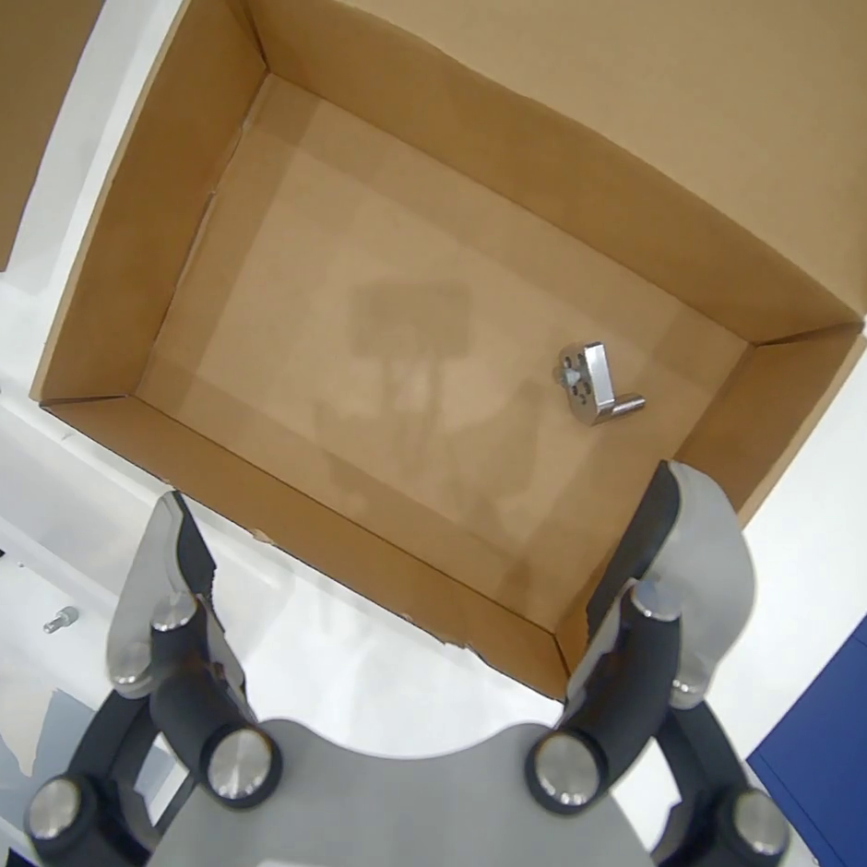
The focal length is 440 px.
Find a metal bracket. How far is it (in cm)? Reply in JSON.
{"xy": [596, 385], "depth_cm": 22.3}
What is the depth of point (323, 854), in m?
0.050
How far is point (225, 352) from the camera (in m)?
0.258
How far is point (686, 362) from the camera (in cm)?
24.3
